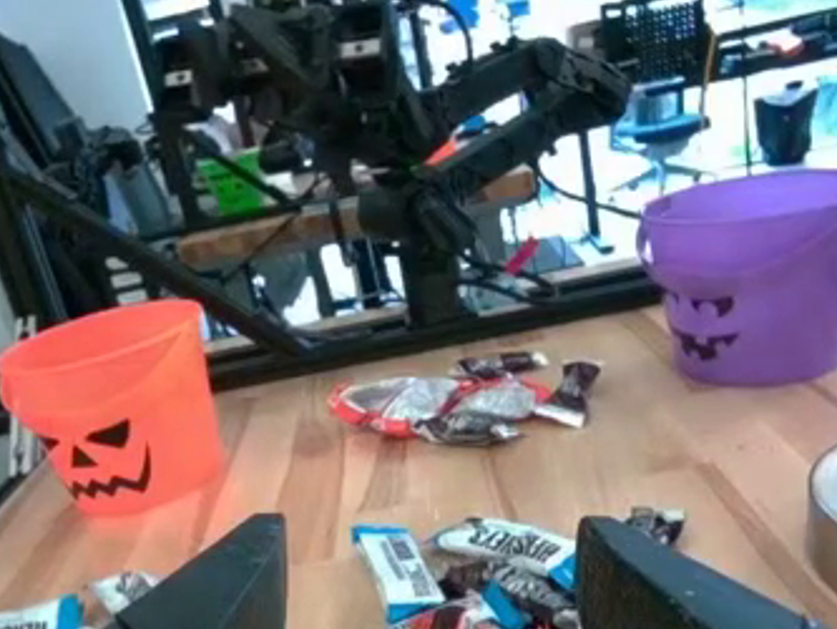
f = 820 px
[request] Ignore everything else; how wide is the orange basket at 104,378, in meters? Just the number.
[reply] 0.121
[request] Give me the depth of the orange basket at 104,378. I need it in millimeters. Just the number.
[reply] 518
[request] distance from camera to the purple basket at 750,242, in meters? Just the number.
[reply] 0.491
